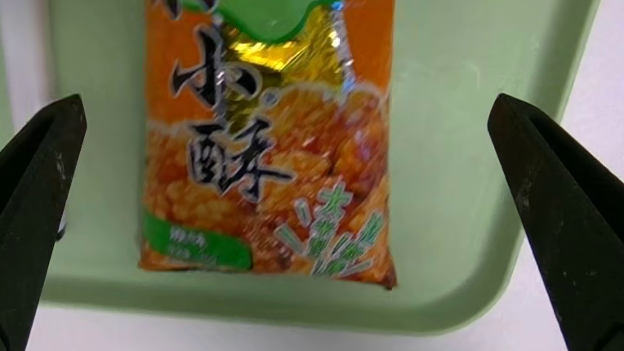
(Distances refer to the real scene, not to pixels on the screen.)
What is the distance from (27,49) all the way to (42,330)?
138 millimetres

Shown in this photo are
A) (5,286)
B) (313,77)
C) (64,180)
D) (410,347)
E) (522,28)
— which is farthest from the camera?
(410,347)

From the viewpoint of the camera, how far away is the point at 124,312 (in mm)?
237

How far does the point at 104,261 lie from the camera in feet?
0.734

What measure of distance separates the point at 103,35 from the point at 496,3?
14.3 centimetres

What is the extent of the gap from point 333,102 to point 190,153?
1.81 inches

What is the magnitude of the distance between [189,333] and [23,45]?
147 mm

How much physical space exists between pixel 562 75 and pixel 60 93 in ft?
0.619

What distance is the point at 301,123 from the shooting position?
0.153 m

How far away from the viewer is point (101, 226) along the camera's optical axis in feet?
0.710

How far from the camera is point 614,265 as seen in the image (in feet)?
0.274

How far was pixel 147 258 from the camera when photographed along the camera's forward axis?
0.663ft

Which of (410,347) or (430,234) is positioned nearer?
(430,234)

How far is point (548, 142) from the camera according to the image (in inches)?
4.27

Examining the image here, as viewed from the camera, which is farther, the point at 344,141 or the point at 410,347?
the point at 410,347

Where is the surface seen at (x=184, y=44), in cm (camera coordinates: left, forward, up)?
(3.5, 14.0, 3.6)

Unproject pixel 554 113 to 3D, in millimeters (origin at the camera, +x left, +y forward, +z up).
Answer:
(-90, 212, 24)

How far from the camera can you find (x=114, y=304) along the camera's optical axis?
22.9 cm

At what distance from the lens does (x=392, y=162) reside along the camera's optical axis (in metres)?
0.217

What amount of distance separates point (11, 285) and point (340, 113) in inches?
4.04

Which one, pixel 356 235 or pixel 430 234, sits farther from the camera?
pixel 430 234

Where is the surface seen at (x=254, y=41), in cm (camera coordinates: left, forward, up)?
(1.5, 13.8, 3.6)

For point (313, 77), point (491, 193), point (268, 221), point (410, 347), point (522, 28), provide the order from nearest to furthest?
point (313, 77)
point (268, 221)
point (522, 28)
point (491, 193)
point (410, 347)
